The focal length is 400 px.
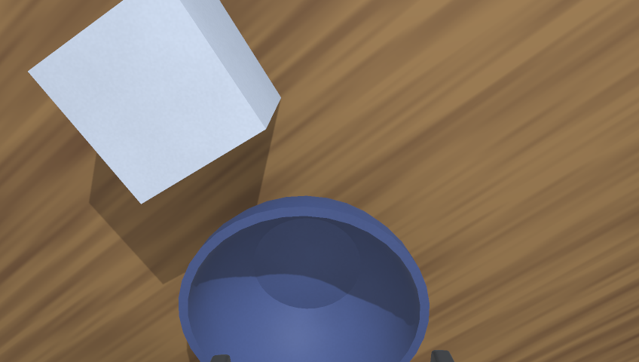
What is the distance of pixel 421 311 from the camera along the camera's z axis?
12.9 cm

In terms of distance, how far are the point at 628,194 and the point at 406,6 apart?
109 millimetres

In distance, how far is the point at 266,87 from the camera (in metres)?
0.122

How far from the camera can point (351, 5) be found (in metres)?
0.124

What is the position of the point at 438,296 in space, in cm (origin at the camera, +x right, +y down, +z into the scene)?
(5.0, 4.8, 16.7)

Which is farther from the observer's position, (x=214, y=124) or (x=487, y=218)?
(x=487, y=218)

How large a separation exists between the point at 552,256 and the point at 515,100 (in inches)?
2.66

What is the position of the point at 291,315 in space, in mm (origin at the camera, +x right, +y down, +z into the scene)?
(-12, 55, 164)

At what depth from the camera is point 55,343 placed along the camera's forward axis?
0.179 meters

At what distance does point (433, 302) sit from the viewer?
0.169 m

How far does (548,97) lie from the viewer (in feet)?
0.444

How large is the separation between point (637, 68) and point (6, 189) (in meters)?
0.227

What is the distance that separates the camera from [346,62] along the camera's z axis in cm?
13.1

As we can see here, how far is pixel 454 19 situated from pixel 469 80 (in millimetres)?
20

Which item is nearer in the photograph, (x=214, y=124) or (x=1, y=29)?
(x=214, y=124)

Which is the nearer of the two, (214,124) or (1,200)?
(214,124)

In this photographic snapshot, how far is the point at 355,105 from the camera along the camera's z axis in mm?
137
